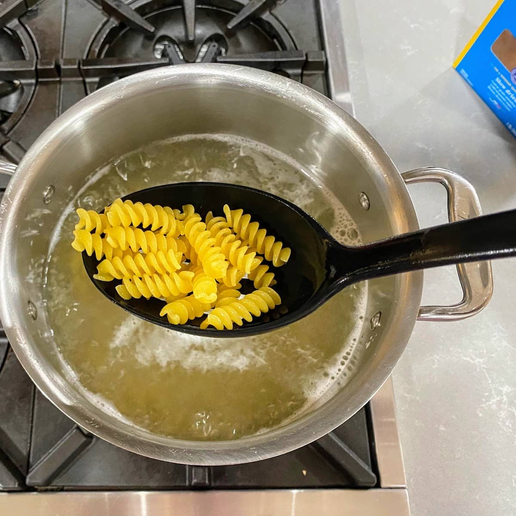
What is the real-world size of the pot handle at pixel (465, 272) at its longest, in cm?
I'd guess 10.6 centimetres.
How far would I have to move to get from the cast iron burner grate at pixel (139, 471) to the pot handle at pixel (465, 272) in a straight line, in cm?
The distance is about 27.5 centimetres.
